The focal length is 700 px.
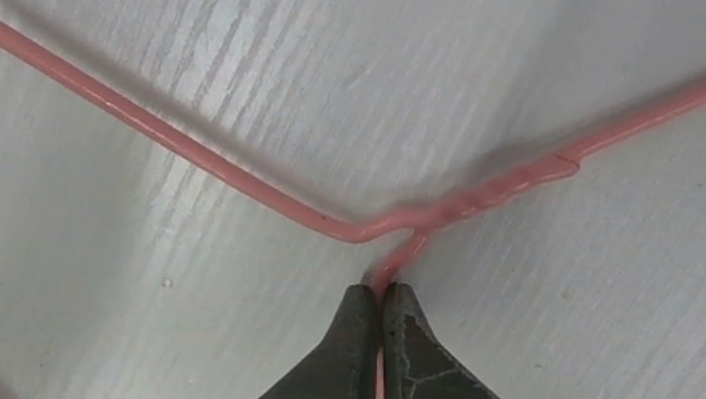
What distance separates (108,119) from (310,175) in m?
0.044

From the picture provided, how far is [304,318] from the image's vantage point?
15.6cm

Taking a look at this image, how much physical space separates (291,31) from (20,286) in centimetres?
8.7

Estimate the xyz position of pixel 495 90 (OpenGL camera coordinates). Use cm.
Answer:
(2.8, 2.2, -13.7)

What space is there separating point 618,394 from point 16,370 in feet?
0.466

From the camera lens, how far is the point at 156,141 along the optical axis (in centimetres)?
14.9

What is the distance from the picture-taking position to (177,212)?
15.3 cm

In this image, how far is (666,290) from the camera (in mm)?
143

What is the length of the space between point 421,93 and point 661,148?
4.9cm

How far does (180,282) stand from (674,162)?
0.109 meters

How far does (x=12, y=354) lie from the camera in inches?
6.65

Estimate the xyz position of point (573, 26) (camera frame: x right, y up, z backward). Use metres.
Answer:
(0.042, 0.033, -0.132)

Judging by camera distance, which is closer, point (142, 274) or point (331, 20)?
point (331, 20)

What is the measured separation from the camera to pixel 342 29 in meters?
0.138

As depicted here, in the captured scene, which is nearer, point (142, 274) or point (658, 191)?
point (658, 191)

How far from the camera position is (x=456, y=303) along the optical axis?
150mm

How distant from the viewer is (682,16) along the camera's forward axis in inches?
5.06

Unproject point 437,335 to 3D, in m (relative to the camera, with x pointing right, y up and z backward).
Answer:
(0.019, -0.030, -0.153)

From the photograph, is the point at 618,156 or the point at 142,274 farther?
the point at 142,274

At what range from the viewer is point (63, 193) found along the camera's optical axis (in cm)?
15.5
